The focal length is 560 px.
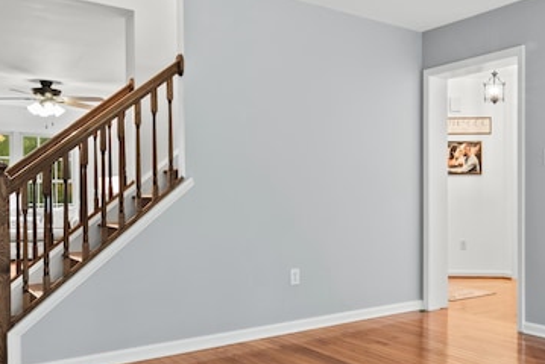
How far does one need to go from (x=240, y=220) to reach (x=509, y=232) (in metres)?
4.60

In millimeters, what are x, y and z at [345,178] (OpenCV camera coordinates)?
(611, -23, 4749)

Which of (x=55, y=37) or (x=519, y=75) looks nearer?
(x=519, y=75)

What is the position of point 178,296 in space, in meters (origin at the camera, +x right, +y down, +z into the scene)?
(-0.64, 0.79, 3.79)

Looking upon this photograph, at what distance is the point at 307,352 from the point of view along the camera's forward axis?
12.3 ft

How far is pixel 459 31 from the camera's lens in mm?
4961

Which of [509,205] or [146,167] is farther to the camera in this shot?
[509,205]

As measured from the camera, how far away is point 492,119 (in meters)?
7.53

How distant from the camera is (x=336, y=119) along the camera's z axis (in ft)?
15.5

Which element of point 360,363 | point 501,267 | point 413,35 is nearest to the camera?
point 360,363

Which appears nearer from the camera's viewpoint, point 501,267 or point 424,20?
point 424,20

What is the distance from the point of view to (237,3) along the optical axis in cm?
422

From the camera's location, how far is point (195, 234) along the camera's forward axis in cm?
390

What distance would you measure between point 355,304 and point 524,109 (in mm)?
2038

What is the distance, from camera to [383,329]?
4377 mm

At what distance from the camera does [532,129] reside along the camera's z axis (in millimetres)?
4373

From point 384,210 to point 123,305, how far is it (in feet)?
8.14

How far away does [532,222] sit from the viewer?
431 cm

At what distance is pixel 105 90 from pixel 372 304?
5585 millimetres

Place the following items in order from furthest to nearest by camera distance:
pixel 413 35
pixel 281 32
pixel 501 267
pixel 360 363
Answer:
pixel 501 267
pixel 413 35
pixel 281 32
pixel 360 363

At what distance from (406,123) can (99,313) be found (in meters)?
3.17

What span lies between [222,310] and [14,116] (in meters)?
7.48

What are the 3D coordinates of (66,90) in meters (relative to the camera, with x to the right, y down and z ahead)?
(-3.06, -1.34, 8.49)
